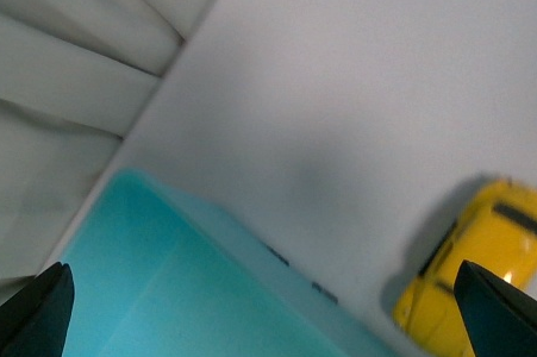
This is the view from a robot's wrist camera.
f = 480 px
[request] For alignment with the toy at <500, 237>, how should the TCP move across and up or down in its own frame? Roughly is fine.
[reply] Move the gripper 5 inches right and 3 inches down.
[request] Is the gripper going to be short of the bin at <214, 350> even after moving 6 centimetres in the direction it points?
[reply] Yes.
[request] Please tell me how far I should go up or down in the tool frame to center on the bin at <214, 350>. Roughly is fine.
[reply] Shift 8 inches down.
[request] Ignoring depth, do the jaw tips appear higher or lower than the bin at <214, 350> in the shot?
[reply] The jaw tips are higher in the shot.
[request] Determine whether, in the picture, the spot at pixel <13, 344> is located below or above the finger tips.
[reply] The spot at pixel <13, 344> appears below the finger tips in the picture.
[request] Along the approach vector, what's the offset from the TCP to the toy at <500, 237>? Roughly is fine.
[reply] About 4 inches.
